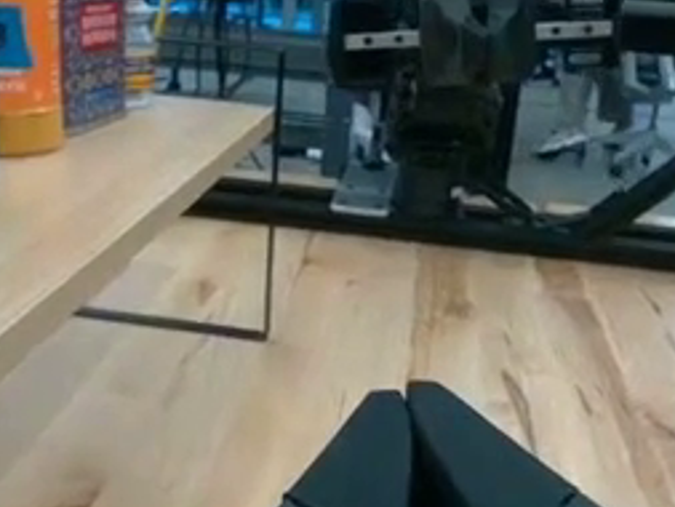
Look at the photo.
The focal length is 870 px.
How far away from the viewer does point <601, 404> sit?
I'd estimate 50.6 centimeters.
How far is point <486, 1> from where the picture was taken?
About 54.6 centimeters from the camera.
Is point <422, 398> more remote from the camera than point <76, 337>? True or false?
False.
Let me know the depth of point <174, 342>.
Around 53.5 centimeters.
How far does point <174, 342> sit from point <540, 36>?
About 30.5 centimeters, straight-line.
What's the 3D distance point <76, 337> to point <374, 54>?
I get 26.6 centimeters.
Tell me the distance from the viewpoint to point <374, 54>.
Point <374, 54> sits about 58.0 centimeters away.
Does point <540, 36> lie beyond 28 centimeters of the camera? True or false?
True.
